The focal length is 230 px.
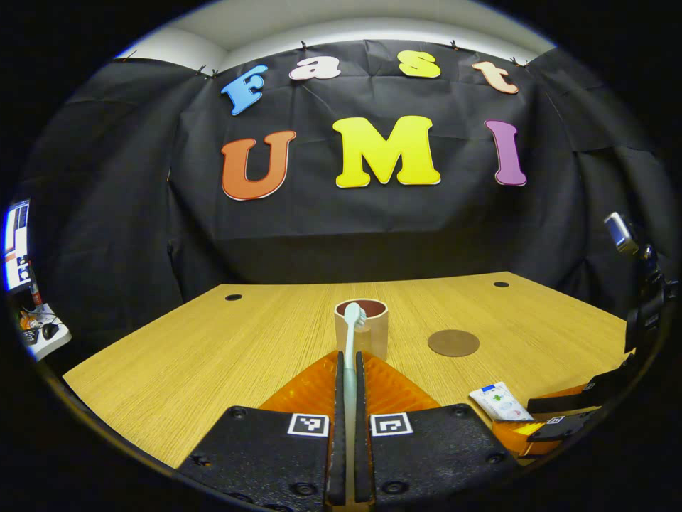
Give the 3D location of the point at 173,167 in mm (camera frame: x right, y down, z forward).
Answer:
(-663, -399, 647)

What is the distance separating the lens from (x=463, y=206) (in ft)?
2.101

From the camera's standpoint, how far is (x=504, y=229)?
638 mm

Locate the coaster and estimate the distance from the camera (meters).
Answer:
[454,343], 0.321 meters

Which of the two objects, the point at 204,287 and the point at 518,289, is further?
the point at 204,287

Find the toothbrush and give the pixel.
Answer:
[350, 335]

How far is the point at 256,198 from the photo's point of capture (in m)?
0.700

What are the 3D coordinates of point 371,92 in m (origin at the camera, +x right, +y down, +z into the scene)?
(0.102, -0.684, 0.619)

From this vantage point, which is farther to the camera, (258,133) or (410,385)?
(258,133)

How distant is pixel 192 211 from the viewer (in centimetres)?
69.0

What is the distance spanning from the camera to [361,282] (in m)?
0.707

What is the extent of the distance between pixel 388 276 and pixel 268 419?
2.161 ft

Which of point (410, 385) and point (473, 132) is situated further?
point (473, 132)

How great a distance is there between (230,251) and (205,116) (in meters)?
0.670

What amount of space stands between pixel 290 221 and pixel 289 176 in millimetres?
173

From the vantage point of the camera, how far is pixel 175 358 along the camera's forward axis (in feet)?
0.917

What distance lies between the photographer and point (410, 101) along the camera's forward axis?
2.021 feet

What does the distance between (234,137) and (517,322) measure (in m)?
1.067

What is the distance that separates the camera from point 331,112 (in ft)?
2.113
